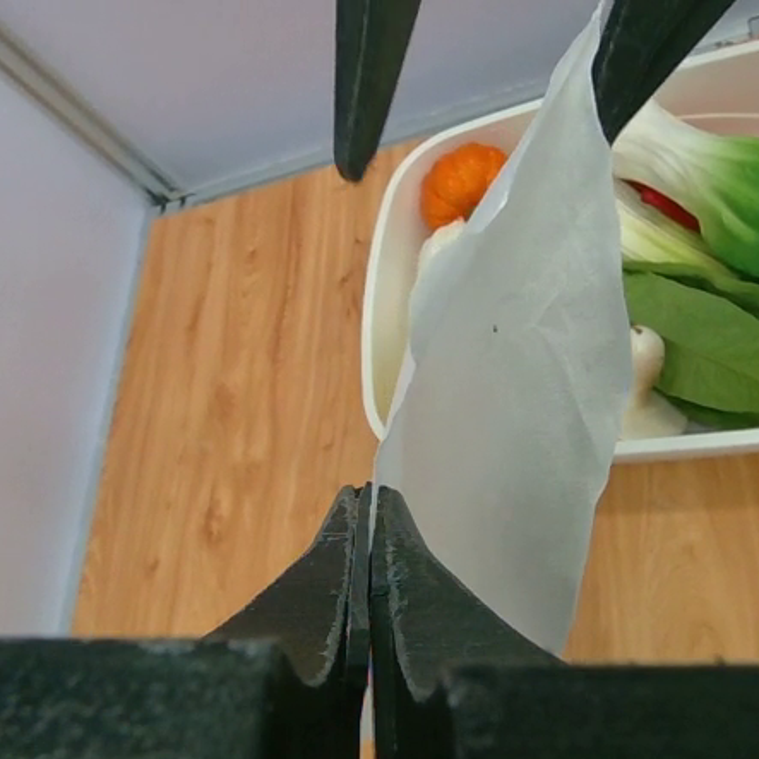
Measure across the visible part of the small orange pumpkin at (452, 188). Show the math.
True size ≈ 7.0 cm
Edges: (428, 224), (482, 145)
Size in pixels = sqrt((482 - 428)^2 + (224 - 145)^2) = 96 px
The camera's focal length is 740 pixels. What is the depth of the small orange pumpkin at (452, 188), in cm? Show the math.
Depth = focal length * true size / size in pixels = 740 * 7.0 / 96 = 54.0 cm
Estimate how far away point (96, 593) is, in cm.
68.0
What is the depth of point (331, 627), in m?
0.081
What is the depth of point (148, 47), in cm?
70.5
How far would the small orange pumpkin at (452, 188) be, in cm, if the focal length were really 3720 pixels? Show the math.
Depth = focal length * true size / size in pixels = 3720 * 7.0 / 96 = 271.2 cm
